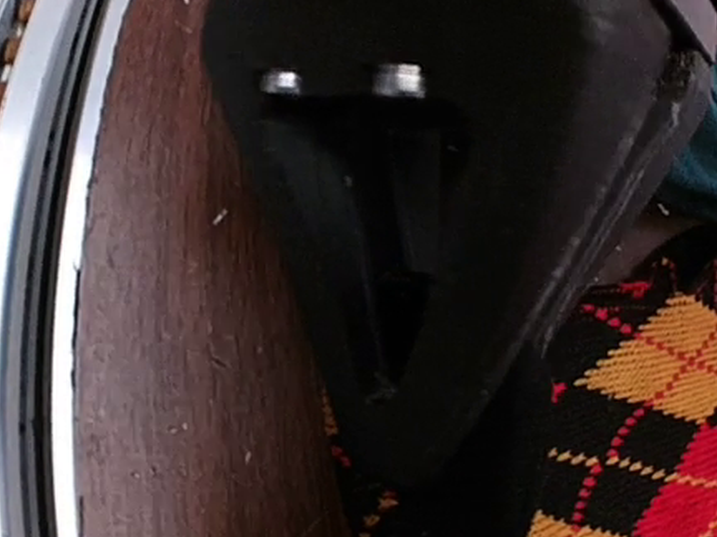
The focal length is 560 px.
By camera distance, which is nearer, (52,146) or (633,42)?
(633,42)

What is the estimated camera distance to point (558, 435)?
0.349 feet

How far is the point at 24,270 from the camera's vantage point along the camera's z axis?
9.9cm

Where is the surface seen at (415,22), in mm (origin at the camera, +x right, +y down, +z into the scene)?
(5, -25, 53)

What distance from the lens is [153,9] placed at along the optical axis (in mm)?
126

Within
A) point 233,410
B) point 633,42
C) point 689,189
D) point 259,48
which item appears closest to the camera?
point 633,42

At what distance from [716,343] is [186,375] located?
12.3 cm

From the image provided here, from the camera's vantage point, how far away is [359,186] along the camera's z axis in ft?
0.28

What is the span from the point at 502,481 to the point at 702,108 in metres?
0.07

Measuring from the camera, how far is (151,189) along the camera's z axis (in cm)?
11.1

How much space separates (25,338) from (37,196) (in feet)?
0.10

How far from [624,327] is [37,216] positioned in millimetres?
130

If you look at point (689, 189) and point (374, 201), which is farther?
point (689, 189)

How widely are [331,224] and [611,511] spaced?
0.270ft

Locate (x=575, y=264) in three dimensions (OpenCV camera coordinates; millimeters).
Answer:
(29, -1, 71)

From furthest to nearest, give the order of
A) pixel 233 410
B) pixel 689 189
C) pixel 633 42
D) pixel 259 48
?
1. pixel 689 189
2. pixel 233 410
3. pixel 259 48
4. pixel 633 42

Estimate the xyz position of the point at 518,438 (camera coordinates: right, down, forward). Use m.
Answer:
(0.024, 0.025, 0.079)

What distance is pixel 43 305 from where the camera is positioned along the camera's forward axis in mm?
98

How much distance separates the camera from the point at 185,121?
0.387 ft

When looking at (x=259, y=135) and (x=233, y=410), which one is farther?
(x=233, y=410)

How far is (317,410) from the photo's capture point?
105 mm

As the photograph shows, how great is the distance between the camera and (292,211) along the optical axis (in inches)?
3.24

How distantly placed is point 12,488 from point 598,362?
0.398ft
